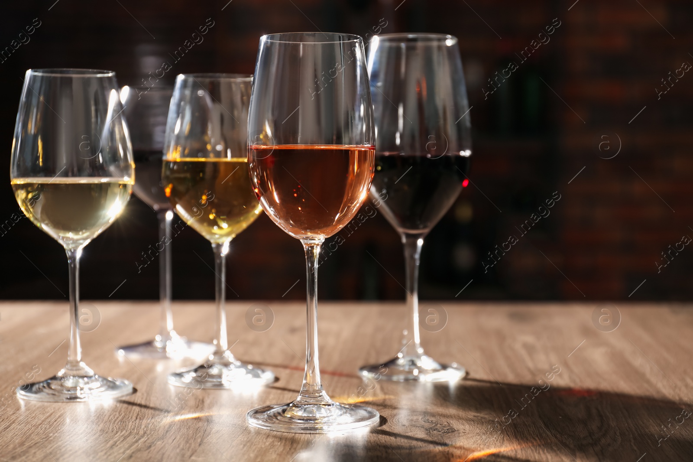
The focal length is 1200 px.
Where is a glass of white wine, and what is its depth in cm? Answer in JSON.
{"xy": [71, 190], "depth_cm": 72.3}
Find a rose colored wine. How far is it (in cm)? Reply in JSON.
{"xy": [311, 184], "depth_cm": 65.4}
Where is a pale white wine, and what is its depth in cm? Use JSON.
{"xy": [71, 204], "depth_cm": 72.5}
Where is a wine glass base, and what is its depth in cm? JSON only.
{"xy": [312, 418], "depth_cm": 64.4}
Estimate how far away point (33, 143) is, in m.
0.71
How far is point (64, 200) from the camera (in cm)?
72.3
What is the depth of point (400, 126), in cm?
80.8
